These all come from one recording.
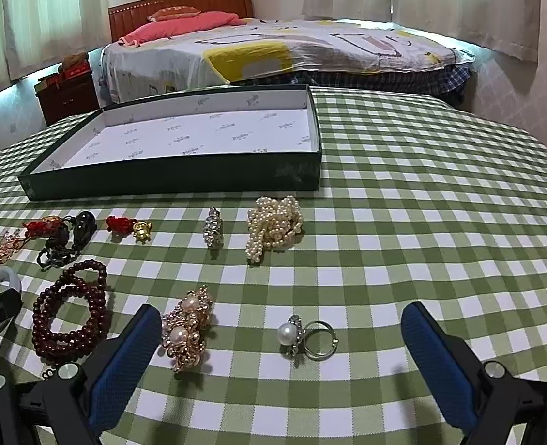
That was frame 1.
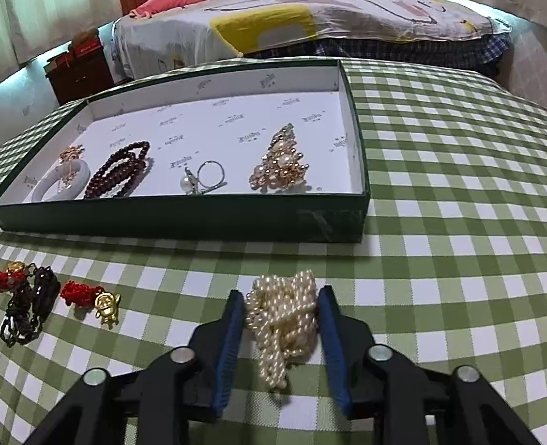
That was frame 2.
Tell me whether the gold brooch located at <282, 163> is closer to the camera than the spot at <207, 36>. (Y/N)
Y
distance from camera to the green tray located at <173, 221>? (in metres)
0.158 m
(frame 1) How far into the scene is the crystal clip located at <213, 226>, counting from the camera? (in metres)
0.197 m
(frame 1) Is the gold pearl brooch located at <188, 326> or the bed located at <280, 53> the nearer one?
the gold pearl brooch
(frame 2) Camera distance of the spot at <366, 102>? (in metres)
0.273 m
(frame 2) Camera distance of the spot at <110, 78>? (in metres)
1.733 m
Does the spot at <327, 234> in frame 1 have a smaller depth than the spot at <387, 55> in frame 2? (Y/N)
Y
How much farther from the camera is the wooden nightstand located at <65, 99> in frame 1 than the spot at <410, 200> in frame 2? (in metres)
1.461 m
